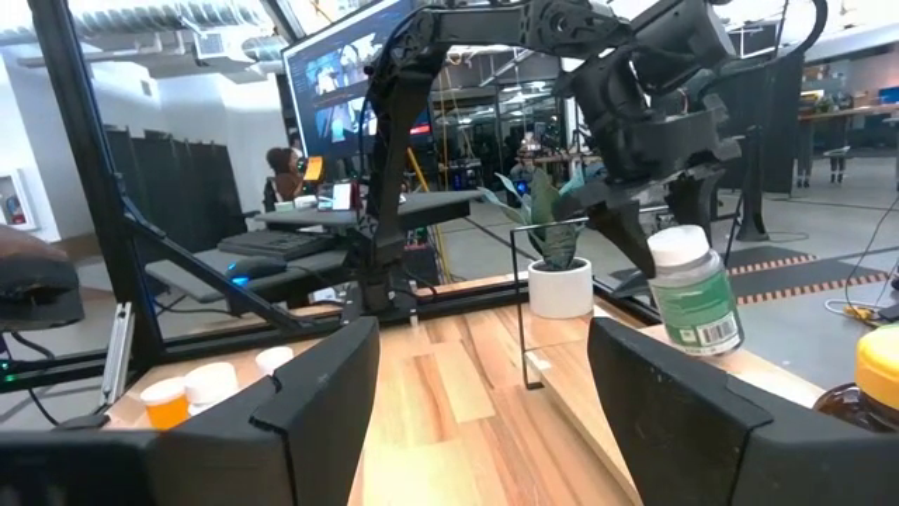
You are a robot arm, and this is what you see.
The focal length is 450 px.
the cap at 679,245 left/right of gripper - right
the green label at 697,307 offset left or right - 21.8 centimetres to the right
gripper advance to level with the cap at 679,245 - 29.3 centimetres
